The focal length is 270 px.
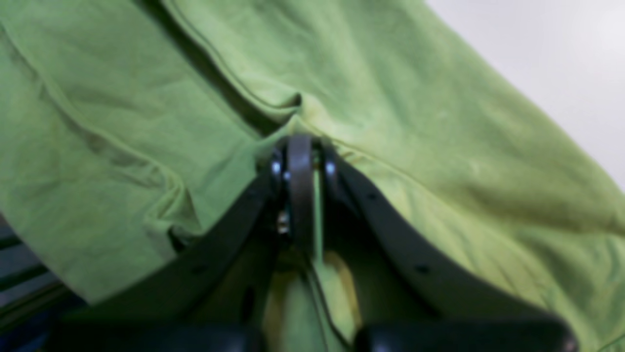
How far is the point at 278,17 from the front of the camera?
12.1 cm

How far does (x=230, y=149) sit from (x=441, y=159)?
95mm

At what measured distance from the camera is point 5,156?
123mm

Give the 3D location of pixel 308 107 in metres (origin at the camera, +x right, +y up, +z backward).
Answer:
(-0.002, 0.030, -0.119)

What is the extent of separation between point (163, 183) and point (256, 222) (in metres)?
0.07

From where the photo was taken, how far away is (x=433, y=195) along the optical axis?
118 millimetres

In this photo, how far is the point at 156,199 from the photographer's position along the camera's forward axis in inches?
4.68

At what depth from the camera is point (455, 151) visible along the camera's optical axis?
0.12 m

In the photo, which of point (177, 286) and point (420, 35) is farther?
point (420, 35)

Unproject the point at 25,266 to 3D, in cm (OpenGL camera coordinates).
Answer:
(-19.9, -6.2, -18.1)

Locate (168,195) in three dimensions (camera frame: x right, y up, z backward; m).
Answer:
(-0.063, -0.008, -0.117)

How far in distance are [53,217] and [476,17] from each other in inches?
8.41

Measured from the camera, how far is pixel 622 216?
0.373 ft

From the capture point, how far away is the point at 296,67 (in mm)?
122

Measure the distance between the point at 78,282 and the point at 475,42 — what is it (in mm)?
209

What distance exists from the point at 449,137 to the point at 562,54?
2.74 inches

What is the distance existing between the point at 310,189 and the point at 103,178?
0.10m

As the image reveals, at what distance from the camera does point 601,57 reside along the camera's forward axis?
12.4 cm

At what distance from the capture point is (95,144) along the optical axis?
0.390 feet

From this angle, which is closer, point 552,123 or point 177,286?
point 177,286
